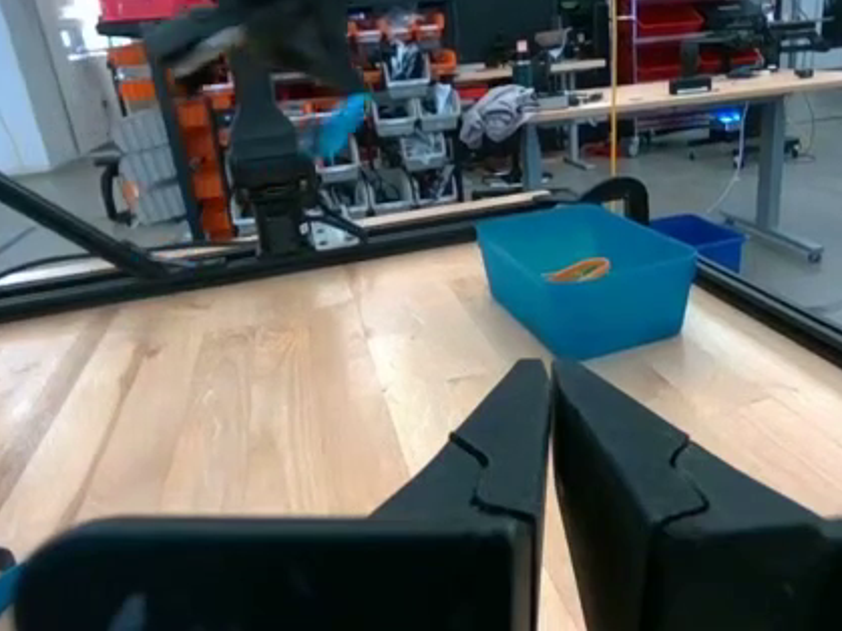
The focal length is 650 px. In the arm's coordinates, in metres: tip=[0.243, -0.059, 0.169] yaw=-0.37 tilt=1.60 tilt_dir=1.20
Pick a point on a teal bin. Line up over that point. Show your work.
Teal bin: at (593, 318)
Going straight down, the gripper lands: below the picture
Error right in the picture ≈ 0.059 m
Error up in the picture ≈ 0.343 m
Picture right, in the arm's axes = (cos(yaw), sin(yaw)) = (cos(-0.37), sin(-0.37)) = (0.932, -0.362)
Picture up, in the arm's axes = (-sin(yaw), cos(yaw)) = (0.362, 0.932)
Move = error right × picture right + error up × picture up = 0.059 × (0.932, -0.362) + 0.343 × (0.362, 0.932) = (0.179, 0.298) m
Target = tip + move = (0.243, -0.059) + (0.179, 0.298) = (0.422, 0.239) m
Distance to move = √(0.179² + 0.298²) = 0.348 m
Lined up already (within 0.02 m)? 0.348 ≥ 0.02, so no
